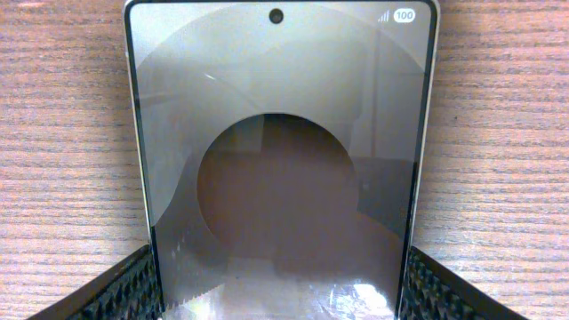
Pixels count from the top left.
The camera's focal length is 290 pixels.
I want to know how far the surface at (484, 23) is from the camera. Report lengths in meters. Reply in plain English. Looking through the camera, the surface at (484, 23) is about 0.078 meters away.
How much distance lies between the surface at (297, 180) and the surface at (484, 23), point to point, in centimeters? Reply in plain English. The surface at (297, 180) and the surface at (484, 23) are 6.7 centimeters apart.
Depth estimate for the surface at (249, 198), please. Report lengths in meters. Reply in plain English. From where the picture was taken, the surface at (249, 198) is about 0.082 meters away.
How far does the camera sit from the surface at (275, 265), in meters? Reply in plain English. The surface at (275, 265) lies at roughly 0.087 meters from the camera.
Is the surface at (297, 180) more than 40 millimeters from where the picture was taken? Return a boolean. True
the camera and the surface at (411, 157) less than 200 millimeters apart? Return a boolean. True
